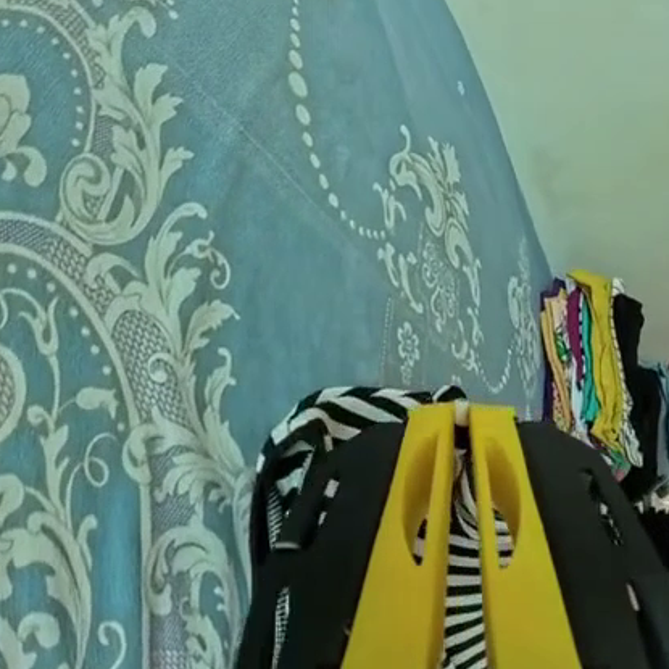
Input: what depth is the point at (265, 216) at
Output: 29.1 cm.
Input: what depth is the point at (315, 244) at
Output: 33.0 cm.
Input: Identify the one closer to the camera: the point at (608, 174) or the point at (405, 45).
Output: The point at (405, 45).
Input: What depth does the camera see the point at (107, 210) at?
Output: 20.3 cm.
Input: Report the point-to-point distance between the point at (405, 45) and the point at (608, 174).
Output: 66.3 cm.
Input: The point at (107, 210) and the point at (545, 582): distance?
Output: 22.4 cm.
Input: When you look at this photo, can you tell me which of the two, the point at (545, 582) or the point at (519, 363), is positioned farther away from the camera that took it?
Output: The point at (519, 363).
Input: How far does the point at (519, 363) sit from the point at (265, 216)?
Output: 64.4 cm.
